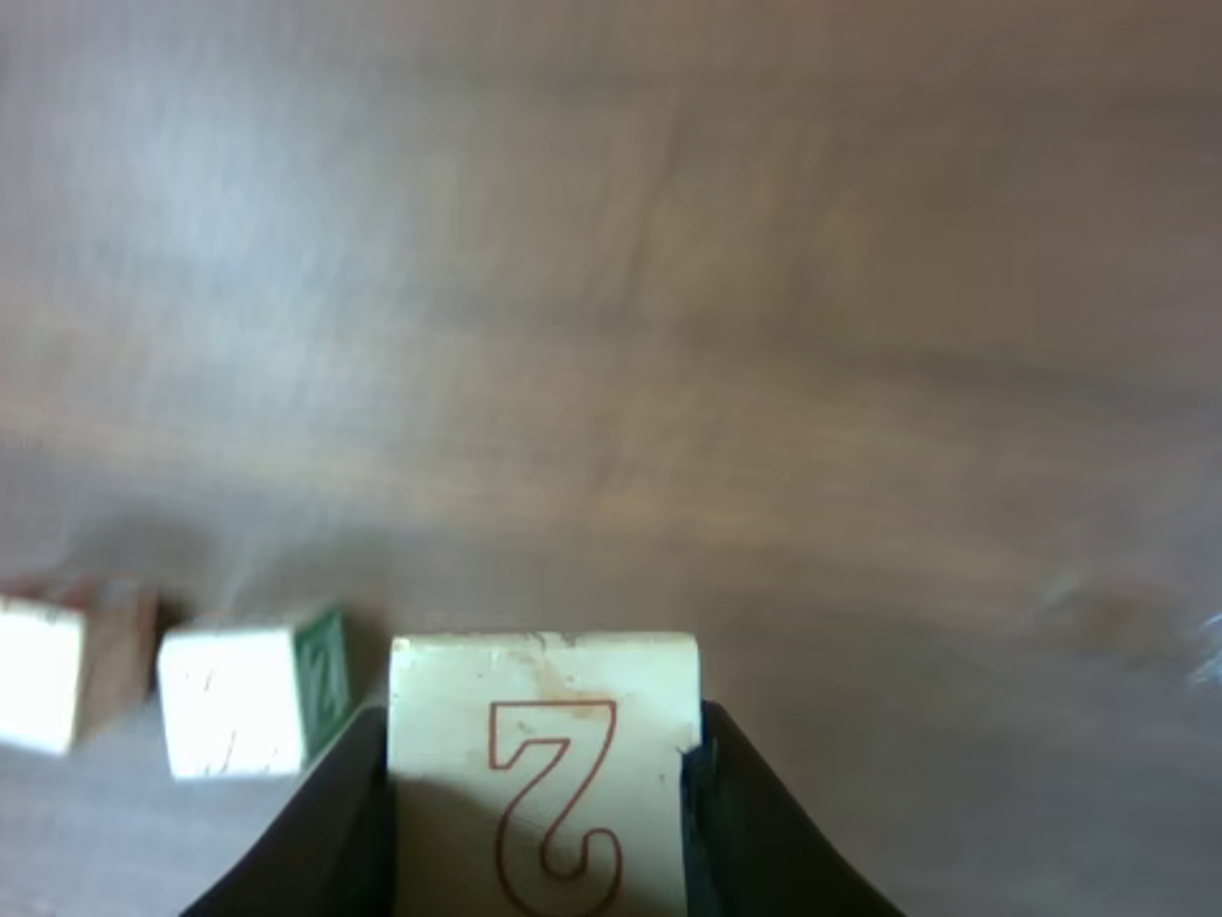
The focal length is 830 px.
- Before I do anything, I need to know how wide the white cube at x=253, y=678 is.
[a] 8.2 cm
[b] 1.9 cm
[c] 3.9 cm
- [c] 3.9 cm
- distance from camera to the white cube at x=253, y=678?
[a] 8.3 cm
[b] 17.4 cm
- [b] 17.4 cm
